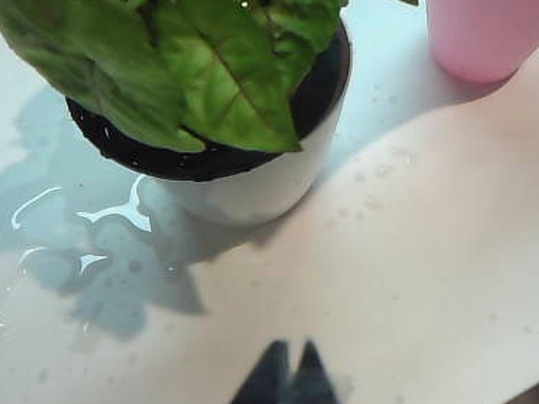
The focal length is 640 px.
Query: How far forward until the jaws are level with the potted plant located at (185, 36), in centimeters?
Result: 13.9 cm.
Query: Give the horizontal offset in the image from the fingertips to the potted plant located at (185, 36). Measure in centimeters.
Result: Left 5.1 cm.
